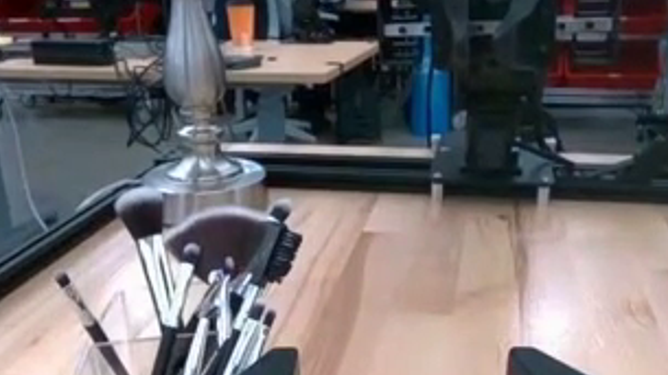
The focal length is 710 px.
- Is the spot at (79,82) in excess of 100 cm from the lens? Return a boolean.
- true
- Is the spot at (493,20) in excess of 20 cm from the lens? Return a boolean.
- true
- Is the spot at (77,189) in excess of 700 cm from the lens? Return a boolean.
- false
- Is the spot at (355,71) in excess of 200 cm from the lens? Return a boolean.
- true
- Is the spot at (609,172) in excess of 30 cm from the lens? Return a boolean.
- true
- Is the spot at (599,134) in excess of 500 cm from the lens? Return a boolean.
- false
